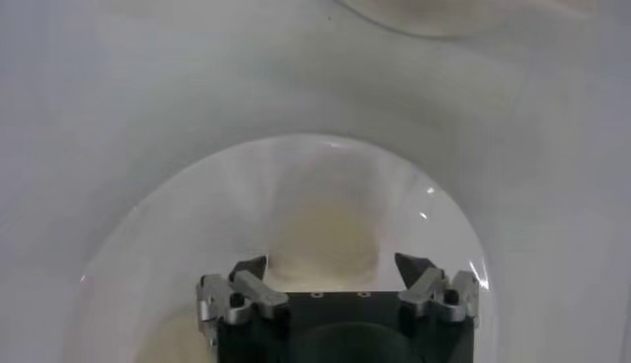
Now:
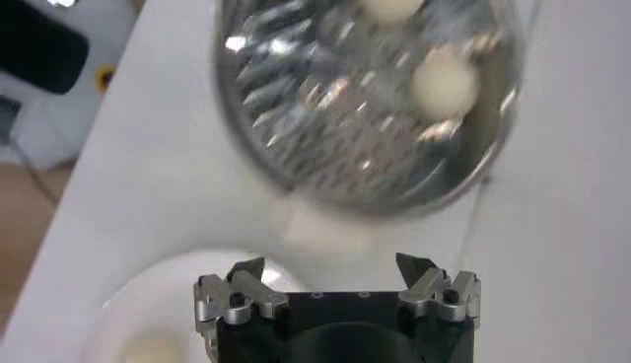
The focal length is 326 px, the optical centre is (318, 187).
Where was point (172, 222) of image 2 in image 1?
[189, 103]
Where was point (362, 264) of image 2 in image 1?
[525, 145]
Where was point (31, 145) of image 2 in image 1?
out of view
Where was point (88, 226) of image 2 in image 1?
[25, 128]
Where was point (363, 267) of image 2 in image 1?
[527, 150]
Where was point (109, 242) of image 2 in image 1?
[77, 155]
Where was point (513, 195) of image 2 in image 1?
out of view
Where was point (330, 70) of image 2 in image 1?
out of view
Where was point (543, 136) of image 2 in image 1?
out of view
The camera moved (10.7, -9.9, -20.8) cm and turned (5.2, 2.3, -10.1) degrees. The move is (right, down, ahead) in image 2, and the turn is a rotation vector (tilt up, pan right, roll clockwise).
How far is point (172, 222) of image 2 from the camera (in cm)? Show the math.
Same point in image 1: (189, 103)
Lens distortion: small
With the camera's turn undone = (189, 103) rotated by (-5.2, -2.3, 10.1) degrees = (191, 111)
Shift in y = 111 - 222 = -111 px
Pixels from centre = 111 - 187 = -76 px
Depth = (focal length · move down - pixels from centre · move ahead) / shift = (326 · (-9.9) - (-76) · (-20.8)) / (-111) = (-3227.4 - 1580.8) / (-111) = -4808.2 / (-111) = 43.3 cm
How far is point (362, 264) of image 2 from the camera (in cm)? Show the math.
Same point in image 1: (525, 145)
Lens distortion: small
With the camera's turn undone = (525, 145) rotated by (-5.2, -2.3, 10.1) degrees = (508, 210)
Shift in x = 508 - 362 = 146 px
Pixels from centre = 508 - 318 = 190 px
Depth = (focal length · move right - pixels from centre · move ahead) / shift = (326 · 10.7 - 190 · (-20.8)) / 146 = (3488.2 - (-3952)) / 146 = 7440.2 / 146 = 51.0 cm
